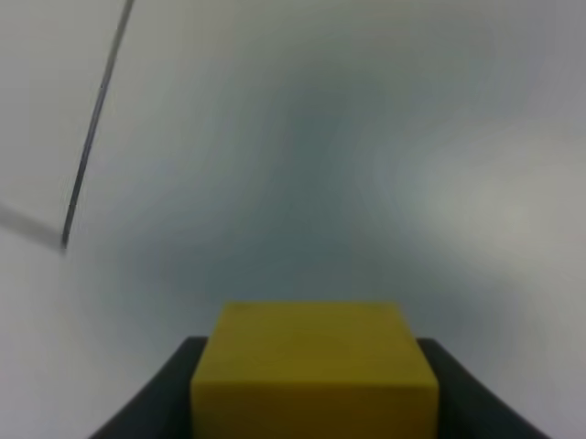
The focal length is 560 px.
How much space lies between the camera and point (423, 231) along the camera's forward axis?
0.20 m

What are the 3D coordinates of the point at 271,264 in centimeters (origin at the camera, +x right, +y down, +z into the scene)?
(-0.8, 1.9, 21.9)

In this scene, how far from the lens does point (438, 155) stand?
0.655 ft

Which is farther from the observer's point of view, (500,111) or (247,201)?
(247,201)

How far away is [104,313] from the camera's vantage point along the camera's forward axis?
0.23 m

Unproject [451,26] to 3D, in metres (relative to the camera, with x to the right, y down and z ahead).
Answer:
(0.055, -0.066, 0.193)

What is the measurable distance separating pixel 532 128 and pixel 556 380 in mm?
91

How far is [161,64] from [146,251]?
7.4 cm

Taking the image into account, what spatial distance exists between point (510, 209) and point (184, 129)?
0.407ft

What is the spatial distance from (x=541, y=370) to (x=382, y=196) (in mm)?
85

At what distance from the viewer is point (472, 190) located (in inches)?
7.85

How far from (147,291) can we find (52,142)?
72 millimetres

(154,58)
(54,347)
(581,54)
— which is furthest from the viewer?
(54,347)

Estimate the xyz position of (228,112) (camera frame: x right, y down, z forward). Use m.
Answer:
(-0.024, -0.040, 0.212)

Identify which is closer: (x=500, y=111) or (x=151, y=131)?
(x=500, y=111)

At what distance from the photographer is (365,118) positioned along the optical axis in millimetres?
203

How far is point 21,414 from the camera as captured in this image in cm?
25.1

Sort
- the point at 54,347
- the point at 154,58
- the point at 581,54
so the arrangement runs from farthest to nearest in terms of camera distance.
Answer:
the point at 54,347 > the point at 154,58 > the point at 581,54

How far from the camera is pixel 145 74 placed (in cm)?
21.6

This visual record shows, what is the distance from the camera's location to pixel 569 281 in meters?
0.20

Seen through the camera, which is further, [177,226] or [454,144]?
[177,226]

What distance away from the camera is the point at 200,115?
0.21 metres

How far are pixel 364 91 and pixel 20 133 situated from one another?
0.461ft
